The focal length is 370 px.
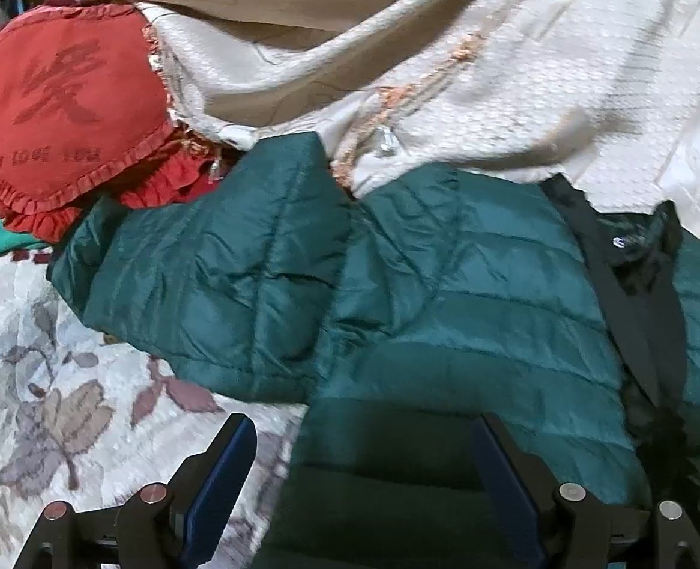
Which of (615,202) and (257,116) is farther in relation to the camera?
(257,116)

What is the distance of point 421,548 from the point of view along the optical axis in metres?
0.128

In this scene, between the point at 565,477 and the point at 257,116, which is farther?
the point at 257,116

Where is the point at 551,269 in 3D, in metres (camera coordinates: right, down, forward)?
(0.152, -0.014, 0.250)

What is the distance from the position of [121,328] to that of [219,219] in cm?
12.1

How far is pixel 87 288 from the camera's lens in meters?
0.294

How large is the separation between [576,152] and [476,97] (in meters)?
0.113

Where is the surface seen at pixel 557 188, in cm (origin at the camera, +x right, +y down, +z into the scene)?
(18.2, -8.9, 28.4)

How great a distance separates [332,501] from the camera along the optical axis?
14.8 cm

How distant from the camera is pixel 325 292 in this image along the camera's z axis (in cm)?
22.3

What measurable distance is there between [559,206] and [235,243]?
0.845 ft

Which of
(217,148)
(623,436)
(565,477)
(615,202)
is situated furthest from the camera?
(217,148)

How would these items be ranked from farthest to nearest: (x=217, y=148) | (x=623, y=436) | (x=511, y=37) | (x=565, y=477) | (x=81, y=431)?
(x=217, y=148) > (x=511, y=37) > (x=81, y=431) > (x=623, y=436) > (x=565, y=477)

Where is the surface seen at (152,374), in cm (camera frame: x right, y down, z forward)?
(-15.5, 6.7, 25.4)

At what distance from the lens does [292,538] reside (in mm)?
133

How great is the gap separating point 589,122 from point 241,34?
0.375 metres

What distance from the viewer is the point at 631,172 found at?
291 millimetres

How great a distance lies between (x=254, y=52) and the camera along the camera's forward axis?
1.144 ft

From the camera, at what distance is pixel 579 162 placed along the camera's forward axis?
0.307 metres

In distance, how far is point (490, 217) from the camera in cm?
27.4

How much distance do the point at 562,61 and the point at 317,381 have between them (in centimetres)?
34.5

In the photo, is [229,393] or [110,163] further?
[110,163]

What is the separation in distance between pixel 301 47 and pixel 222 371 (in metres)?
0.355
